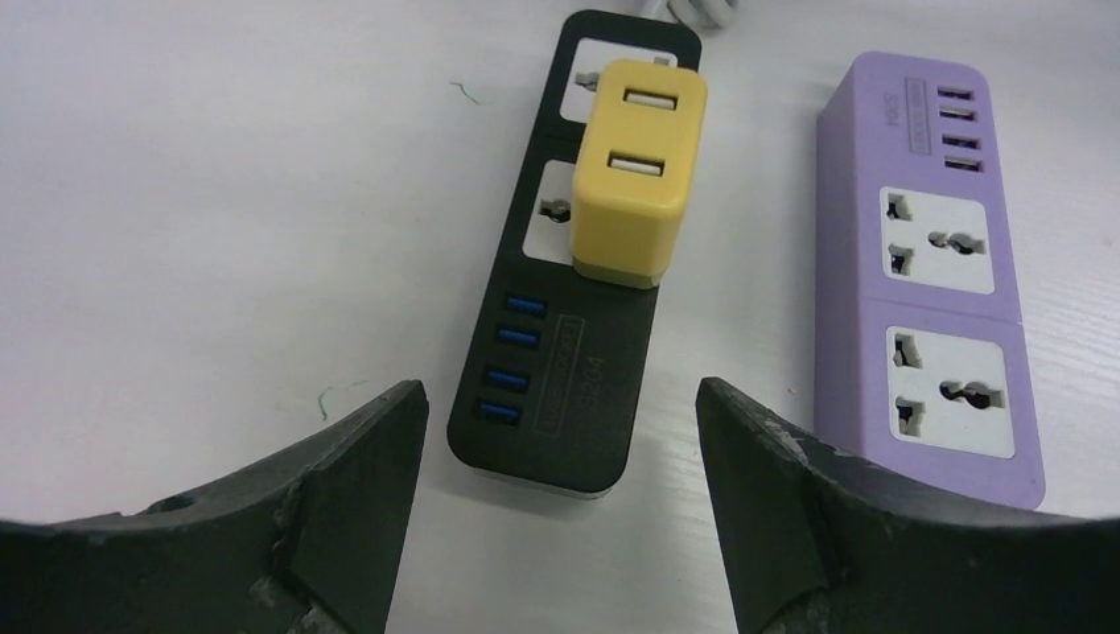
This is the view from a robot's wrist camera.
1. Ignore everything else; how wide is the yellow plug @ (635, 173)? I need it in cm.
Best guess: 2.6cm.
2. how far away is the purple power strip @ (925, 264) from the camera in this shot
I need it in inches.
Somewhere near 6.8in.
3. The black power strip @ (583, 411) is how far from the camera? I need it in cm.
Close to 15.2cm.
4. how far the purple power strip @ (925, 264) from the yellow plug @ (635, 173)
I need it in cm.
roughly 10.7cm
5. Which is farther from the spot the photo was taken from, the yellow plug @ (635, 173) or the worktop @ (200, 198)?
I think the worktop.
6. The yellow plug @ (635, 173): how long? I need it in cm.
That's around 5.5cm.
